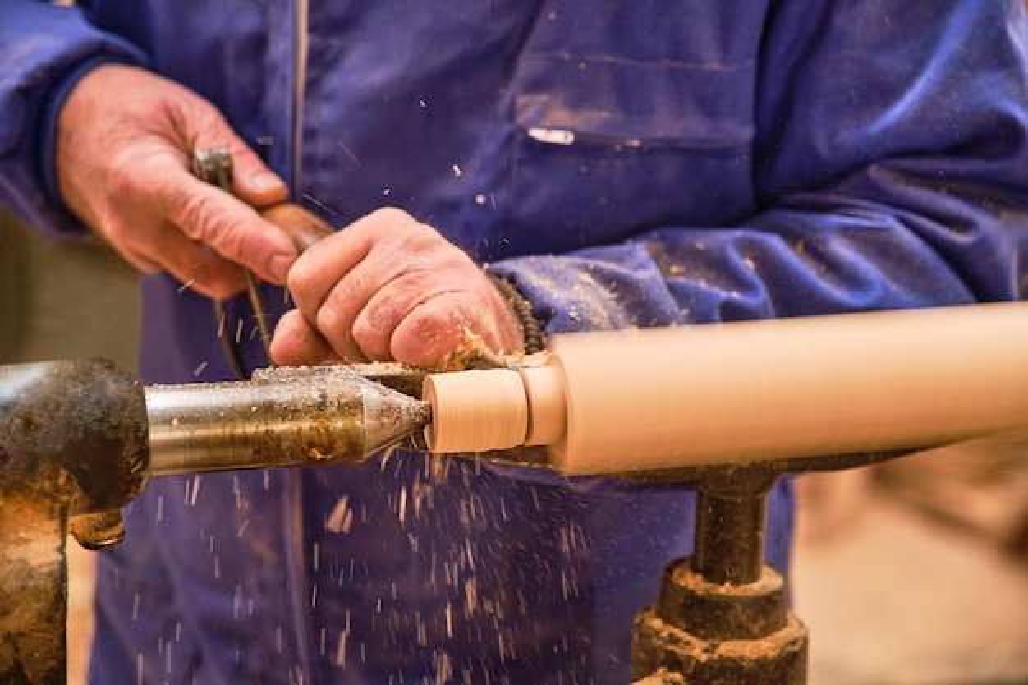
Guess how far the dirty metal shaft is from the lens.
In camera coordinates, the dirty metal shaft has a depth of 80.8 centimetres.

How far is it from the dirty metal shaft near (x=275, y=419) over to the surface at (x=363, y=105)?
The direct distance between the dirty metal shaft near (x=275, y=419) and the surface at (x=363, y=105) works out to 37.5 centimetres.

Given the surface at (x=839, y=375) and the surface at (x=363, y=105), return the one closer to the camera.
In the comparison between the surface at (x=839, y=375) and the surface at (x=363, y=105), the closer to the camera is the surface at (x=839, y=375).

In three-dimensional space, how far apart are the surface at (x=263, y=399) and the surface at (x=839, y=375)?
The distance of the surface at (x=263, y=399) from the surface at (x=839, y=375) is about 26.4 centimetres.

